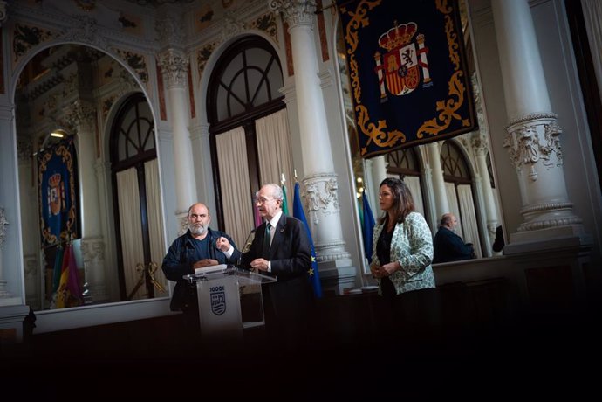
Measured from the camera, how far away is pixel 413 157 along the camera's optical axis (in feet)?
20.5

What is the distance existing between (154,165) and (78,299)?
2.13 m

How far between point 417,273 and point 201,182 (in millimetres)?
4739

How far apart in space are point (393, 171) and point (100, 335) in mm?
3496

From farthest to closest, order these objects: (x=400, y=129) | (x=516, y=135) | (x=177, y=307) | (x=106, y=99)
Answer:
(x=106, y=99) → (x=400, y=129) → (x=516, y=135) → (x=177, y=307)

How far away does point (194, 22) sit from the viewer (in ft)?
24.7

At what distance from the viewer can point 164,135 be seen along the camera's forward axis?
24.5 ft

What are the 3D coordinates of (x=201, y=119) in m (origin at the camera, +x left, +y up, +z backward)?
(1.28, 1.06, -7.38)

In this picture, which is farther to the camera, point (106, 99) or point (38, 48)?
point (106, 99)

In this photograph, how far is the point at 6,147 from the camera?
5758 mm

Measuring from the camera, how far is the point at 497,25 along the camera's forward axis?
4656 millimetres

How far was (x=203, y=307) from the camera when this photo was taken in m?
2.73

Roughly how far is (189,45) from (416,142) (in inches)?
145

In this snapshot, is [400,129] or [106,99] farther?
[106,99]

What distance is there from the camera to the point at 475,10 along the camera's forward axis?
5133 millimetres

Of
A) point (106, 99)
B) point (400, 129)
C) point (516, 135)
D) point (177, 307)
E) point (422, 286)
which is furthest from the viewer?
point (106, 99)

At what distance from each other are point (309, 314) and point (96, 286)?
6414mm

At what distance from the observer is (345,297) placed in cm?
506

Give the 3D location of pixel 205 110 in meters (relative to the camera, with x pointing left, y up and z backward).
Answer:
(1.25, 1.18, -7.44)

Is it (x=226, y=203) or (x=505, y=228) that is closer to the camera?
(x=505, y=228)

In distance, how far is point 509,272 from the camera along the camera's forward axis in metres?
4.74

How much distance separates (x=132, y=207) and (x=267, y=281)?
6087 millimetres

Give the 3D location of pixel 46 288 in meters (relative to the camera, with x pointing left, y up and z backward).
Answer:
(4.53, -1.56, -10.16)
